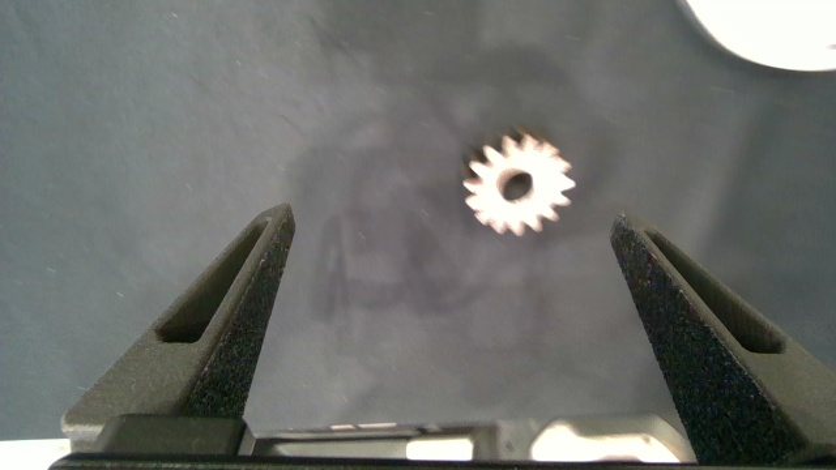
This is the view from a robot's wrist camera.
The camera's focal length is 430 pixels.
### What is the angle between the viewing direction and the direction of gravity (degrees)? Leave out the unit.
30

